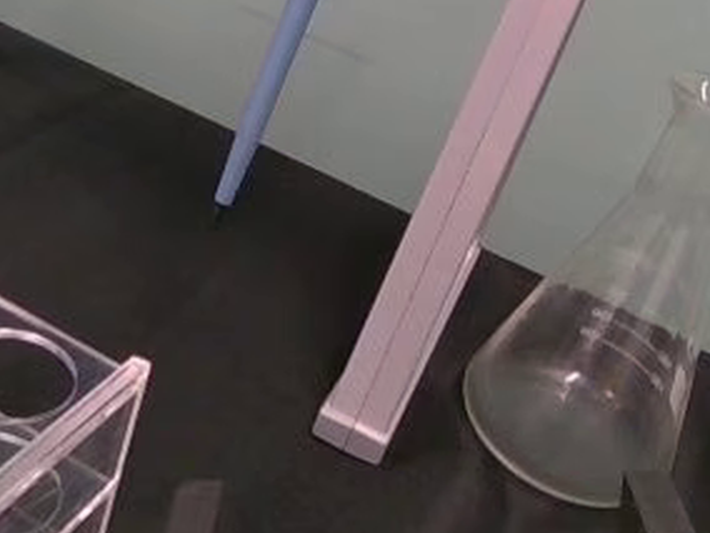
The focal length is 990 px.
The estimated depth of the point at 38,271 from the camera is 14.8 inches.
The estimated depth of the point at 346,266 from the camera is 17.6 inches.
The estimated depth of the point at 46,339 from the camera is 9.6 inches.
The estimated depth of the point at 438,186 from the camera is 12.6 inches.
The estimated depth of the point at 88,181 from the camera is 17.2 inches.
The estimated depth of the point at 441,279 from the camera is 12.8 inches.
